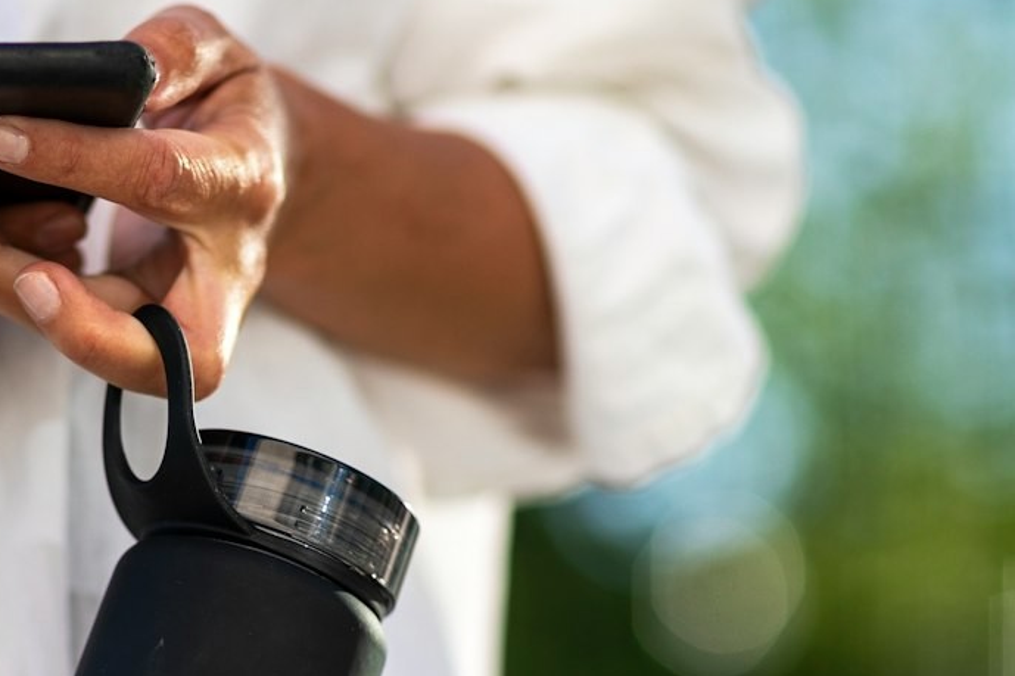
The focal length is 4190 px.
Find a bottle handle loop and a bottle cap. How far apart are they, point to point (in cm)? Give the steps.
Bottle handle loop: at (178, 458), depth ≈ 107.5 cm
Bottle cap: at (260, 489), depth ≈ 107.6 cm
Difference in the image plane ≈ 2.2 cm
Depth difference = 107.6 - 107.5 = 0.1 cm
Distance = sqrt(difference in the image plane^2 + depth difference^2) = sqrt(2.2^2 + 0.1^2) = 2.2 cm
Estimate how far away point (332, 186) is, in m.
1.289
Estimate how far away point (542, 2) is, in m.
1.424
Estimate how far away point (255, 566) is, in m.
1.068
